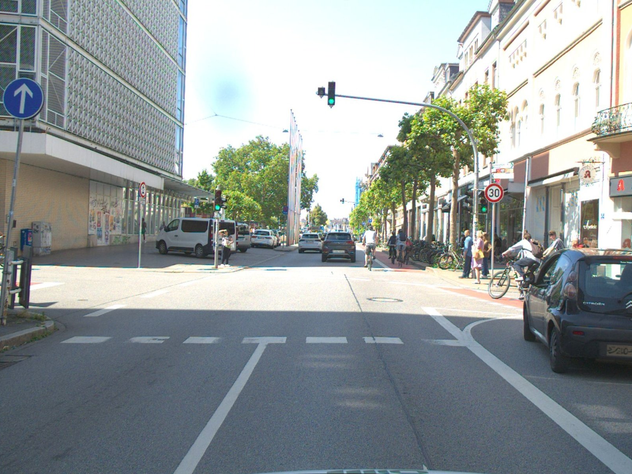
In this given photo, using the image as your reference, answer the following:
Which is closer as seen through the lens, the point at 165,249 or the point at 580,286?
the point at 580,286

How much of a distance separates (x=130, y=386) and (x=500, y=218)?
115 feet

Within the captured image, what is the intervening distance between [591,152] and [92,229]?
26449 mm

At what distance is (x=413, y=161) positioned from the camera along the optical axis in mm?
36228

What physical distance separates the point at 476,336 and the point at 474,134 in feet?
55.7

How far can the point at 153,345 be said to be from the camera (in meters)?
8.80

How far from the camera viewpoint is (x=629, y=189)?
2243cm

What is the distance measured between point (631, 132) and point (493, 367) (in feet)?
55.4

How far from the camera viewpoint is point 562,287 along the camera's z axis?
7.39 metres

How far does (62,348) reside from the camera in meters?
8.74

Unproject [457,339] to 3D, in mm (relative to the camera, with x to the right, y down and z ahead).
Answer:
(2136, 1470, 9551)

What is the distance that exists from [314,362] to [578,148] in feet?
74.8

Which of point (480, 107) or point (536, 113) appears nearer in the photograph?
point (480, 107)

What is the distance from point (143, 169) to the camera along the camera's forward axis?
36.8 m

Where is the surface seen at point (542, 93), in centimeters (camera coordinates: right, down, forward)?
(1157, -699, 3201)

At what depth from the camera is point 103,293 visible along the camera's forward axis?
1555cm

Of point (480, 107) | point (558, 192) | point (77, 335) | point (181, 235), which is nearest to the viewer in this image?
point (77, 335)

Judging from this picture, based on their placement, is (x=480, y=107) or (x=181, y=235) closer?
(x=480, y=107)

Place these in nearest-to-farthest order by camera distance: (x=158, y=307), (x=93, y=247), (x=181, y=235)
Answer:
1. (x=158, y=307)
2. (x=181, y=235)
3. (x=93, y=247)

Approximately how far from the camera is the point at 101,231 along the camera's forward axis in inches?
1500

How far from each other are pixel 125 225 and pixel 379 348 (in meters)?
36.9

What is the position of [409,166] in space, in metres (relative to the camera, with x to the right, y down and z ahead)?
(6.07, -4.33, 40.99)

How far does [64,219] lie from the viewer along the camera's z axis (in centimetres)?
3280
